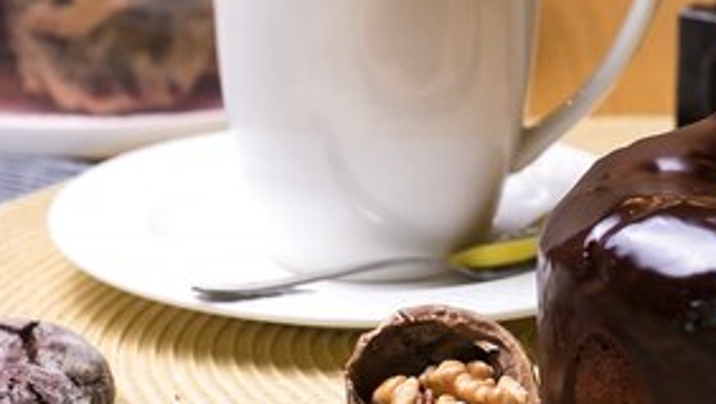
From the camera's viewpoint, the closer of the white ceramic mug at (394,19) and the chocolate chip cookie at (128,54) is the white ceramic mug.
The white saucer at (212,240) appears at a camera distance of 100.8cm.
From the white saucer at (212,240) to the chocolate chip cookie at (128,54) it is 14.4cm.
